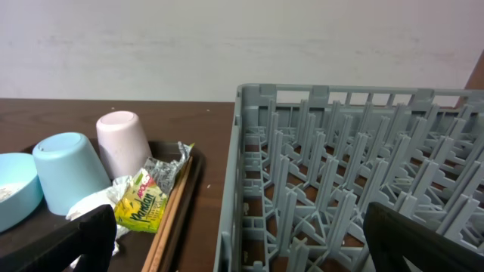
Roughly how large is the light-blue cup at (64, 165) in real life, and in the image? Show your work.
Actual span ≈ 8.4 cm
Edges: (49, 136), (81, 198)
Span in pixels = √((81 - 49)² + (198 - 136)²) = 70 px
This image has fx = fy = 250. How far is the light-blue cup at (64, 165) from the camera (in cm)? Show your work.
Distance from the camera = focal length × actual span / span in pixels = 250 × 8.4 / 70 = 30.0 cm
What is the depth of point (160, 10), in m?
0.516
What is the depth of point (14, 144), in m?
0.442
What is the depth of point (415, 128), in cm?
36.8
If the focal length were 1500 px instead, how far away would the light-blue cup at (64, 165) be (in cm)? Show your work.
Distance from the camera = focal length × actual span / span in pixels = 1500 × 8.4 / 70 = 180.0 cm
